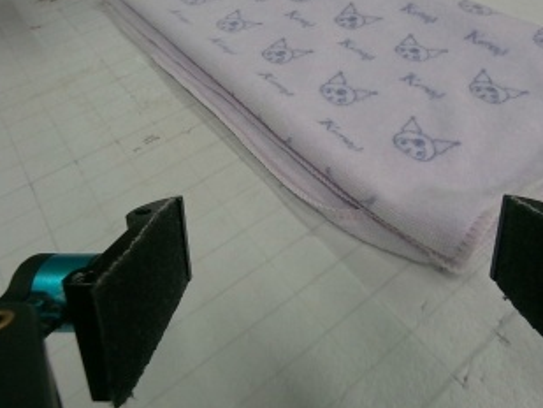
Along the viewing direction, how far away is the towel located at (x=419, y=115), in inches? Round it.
8 inches.
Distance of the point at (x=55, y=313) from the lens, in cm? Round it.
7 centimeters.
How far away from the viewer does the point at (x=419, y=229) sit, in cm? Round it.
15 centimeters.
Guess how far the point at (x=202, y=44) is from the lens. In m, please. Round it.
0.25 meters.
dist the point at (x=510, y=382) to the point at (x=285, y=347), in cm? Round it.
8 centimeters.
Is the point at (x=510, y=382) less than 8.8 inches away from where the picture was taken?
Yes.
